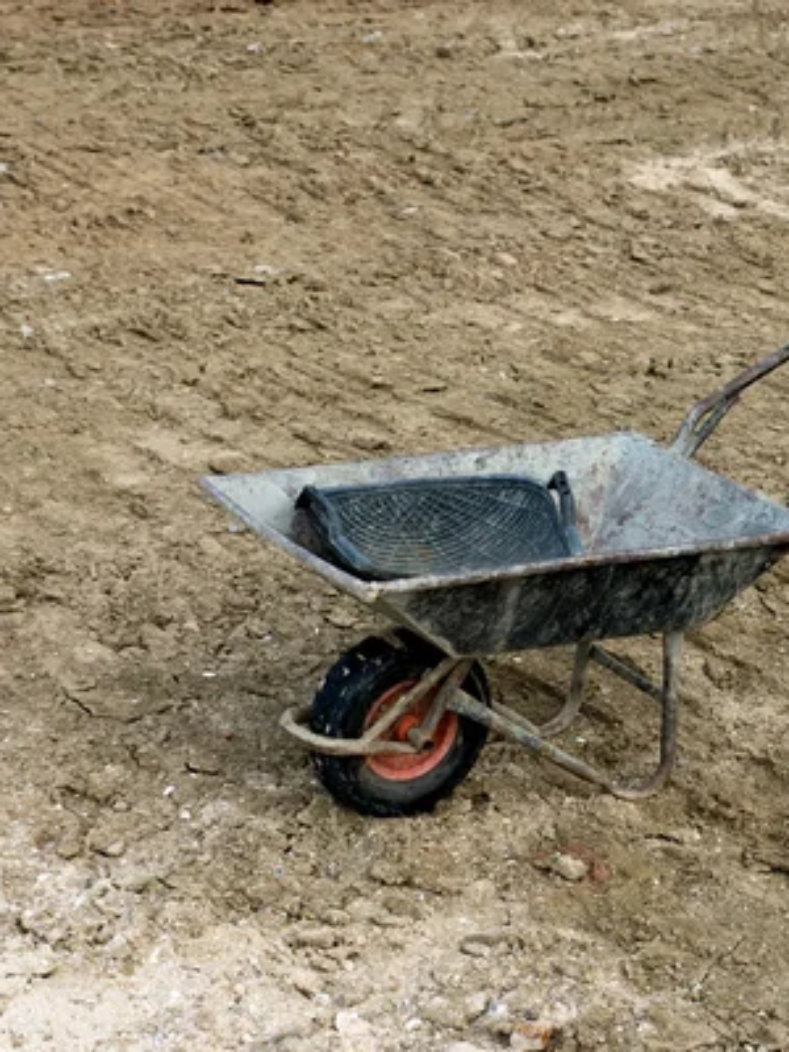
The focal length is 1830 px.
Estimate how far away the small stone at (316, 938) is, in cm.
416.4
